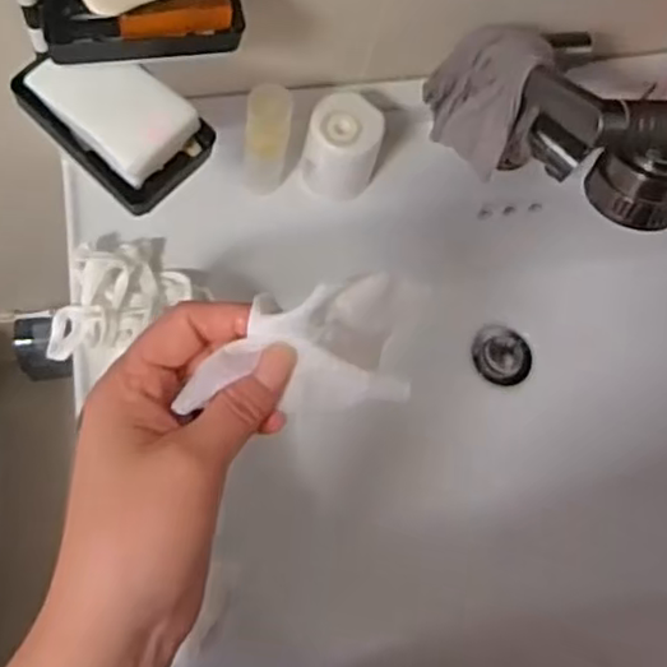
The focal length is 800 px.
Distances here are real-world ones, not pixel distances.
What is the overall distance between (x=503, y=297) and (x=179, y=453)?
59.7 centimetres

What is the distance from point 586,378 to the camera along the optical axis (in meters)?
0.836

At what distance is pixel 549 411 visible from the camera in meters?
0.843

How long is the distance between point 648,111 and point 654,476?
46.1 centimetres

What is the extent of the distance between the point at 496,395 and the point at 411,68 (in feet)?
1.130

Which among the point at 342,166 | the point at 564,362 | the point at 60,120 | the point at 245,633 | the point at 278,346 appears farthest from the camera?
the point at 564,362

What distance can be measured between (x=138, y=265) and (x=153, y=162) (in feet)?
0.555

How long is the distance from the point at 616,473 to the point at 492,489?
11.4 centimetres

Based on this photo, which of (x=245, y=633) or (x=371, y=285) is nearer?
(x=371, y=285)

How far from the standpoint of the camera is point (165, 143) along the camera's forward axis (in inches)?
19.15

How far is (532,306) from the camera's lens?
840 mm

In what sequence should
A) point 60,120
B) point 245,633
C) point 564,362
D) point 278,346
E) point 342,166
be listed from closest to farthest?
point 278,346 < point 60,120 < point 245,633 < point 342,166 < point 564,362

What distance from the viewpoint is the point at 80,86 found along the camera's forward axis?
0.485 metres

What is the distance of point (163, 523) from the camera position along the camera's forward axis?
28.4 cm

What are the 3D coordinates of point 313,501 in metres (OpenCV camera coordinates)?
(-0.023, 0.147, 0.772)

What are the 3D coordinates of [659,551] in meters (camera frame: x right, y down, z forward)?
(0.287, 0.185, 0.800)

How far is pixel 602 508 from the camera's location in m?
0.823

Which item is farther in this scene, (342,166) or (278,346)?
(342,166)

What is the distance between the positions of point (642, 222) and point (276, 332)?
271 millimetres

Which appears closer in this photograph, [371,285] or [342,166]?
[371,285]

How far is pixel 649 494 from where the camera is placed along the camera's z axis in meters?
0.809

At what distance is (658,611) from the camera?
787 mm

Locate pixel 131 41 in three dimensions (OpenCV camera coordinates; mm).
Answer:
(-128, -185, 471)
